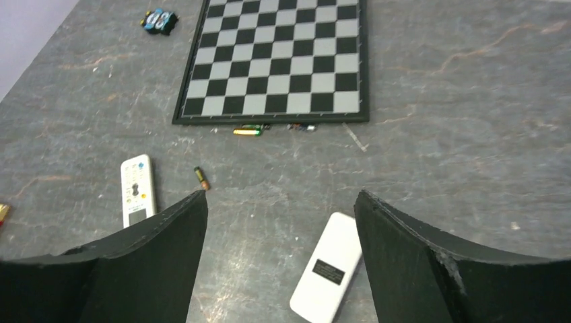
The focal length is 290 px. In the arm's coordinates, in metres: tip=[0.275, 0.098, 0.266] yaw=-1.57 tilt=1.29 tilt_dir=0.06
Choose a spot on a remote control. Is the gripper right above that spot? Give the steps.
Remote control: at (334, 260)
Going straight down, the gripper lands at: (320, 248)
Gap right in the picture ~ 0.017 m
Gap up in the picture ~ -0.015 m
Picture right, in the arm's axes = (cos(yaw), sin(yaw)) = (cos(-1.57), sin(-1.57)) = (0.001, -1.000)
Picture up, in the arm's axes = (-sin(yaw), cos(yaw)) = (1.000, 0.001)
Move = gap right * picture right + gap up * picture up = 0.017 * (0.001, -1.000) + (-0.015) * (1.000, 0.001) = (-0.015, -0.017) m
New position = tip + move = (0.275, 0.098) + (-0.015, -0.017) = (0.260, 0.081) m
Distance to move = sqrt((-0.015)**2 + (-0.017)**2) = 0.023 m
Lined up (within 0.02 m)? 0.023 >= 0.02, so no
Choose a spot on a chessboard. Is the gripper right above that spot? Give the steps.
Chessboard: at (276, 70)
Going straight down, the gripper lands at: (320, 248)
Gap right in the picture ~ -0.057 m
Gap up in the picture ~ 0.282 m
Picture right, in the arm's axes = (cos(yaw), sin(yaw)) = (cos(-1.57), sin(-1.57)) = (0.001, -1.000)
Picture up, in the arm's axes = (-sin(yaw), cos(yaw)) = (1.000, 0.001)
Move = gap right * picture right + gap up * picture up = -0.057 * (0.001, -1.000) + 0.282 * (1.000, 0.001) = (0.282, 0.057) m
New position = tip + move = (0.275, 0.098) + (0.282, 0.057) = (0.557, 0.155) m
Distance to move = sqrt(0.282**2 + 0.057**2) = 0.288 m
Lined up (within 0.02 m)? 0.288 >= 0.02, so no
